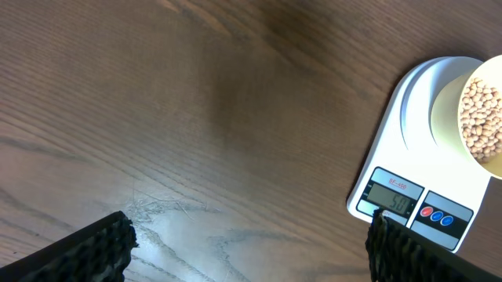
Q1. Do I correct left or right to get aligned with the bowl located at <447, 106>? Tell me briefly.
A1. Right, that's it.

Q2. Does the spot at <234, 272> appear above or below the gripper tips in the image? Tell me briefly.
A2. In the image, the spot at <234, 272> is below the gripper tips.

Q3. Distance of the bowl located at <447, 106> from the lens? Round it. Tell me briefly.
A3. It's 24cm away.

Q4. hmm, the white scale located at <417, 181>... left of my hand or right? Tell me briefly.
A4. I'd say right.

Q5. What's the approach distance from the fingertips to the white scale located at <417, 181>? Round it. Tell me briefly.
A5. The white scale located at <417, 181>: 17cm.

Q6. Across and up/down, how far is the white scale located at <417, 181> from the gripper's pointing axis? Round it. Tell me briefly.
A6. You'd move 19cm to the right and 9cm down.

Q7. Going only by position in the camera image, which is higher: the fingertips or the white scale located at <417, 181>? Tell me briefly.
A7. The white scale located at <417, 181> is higher in the camera image.

